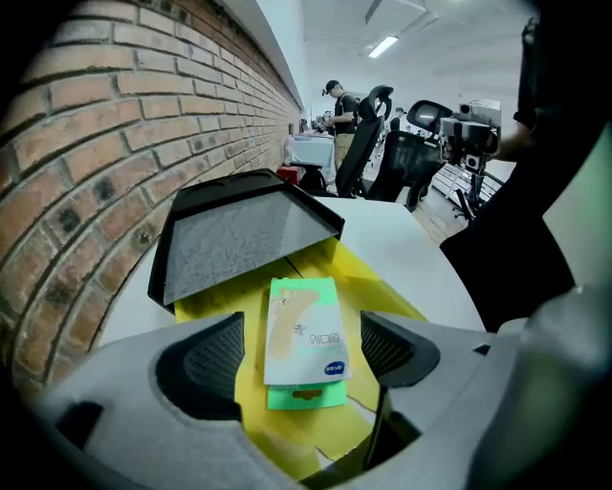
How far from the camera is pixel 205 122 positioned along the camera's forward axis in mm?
317

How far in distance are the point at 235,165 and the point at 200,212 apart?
493mm

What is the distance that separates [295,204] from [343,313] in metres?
0.166

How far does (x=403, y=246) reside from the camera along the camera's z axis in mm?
251

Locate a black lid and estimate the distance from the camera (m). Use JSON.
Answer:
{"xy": [240, 240], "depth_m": 0.157}

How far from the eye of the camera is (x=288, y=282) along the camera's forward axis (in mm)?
163

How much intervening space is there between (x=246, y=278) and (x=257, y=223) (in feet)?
0.245

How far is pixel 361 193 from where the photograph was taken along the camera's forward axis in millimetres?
1232

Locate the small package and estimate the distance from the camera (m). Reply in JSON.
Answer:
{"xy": [304, 336], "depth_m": 0.122}

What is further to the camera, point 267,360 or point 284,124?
point 284,124

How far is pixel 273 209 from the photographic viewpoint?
0.207m

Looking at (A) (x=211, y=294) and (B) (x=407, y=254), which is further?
(B) (x=407, y=254)

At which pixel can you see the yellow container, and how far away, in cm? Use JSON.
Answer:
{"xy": [387, 288], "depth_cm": 13.9}

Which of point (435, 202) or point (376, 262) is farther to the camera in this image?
point (435, 202)

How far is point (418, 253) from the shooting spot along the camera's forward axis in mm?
238

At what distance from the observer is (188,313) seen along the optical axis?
0.401ft

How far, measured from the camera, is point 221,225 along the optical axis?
0.177m

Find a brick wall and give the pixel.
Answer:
[87, 144]

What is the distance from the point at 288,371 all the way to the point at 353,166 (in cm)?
71.8

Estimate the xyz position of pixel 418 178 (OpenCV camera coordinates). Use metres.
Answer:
(0.840, -0.482, 0.861)

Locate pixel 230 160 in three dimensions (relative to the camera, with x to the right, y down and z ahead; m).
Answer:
(-0.310, -0.346, 0.515)

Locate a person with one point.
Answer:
[346, 108]
